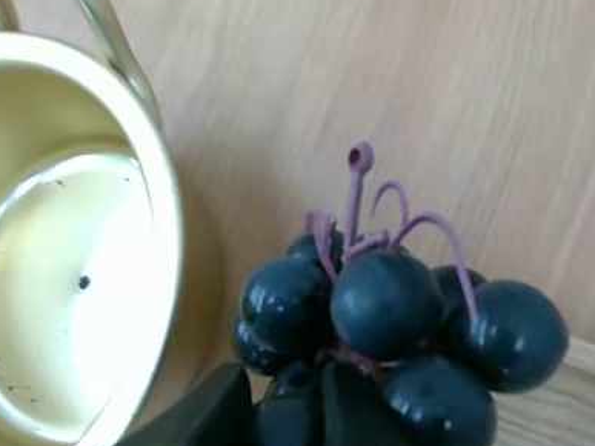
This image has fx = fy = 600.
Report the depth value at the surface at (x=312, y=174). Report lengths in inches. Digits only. 9.5
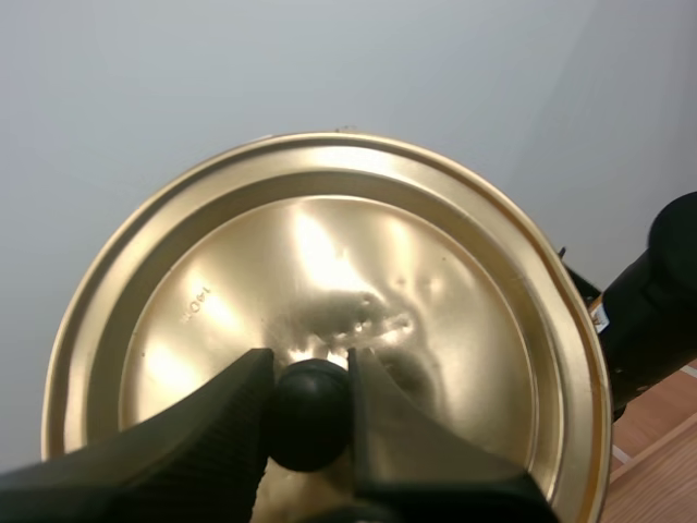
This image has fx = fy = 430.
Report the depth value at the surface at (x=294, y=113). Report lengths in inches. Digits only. 16.1
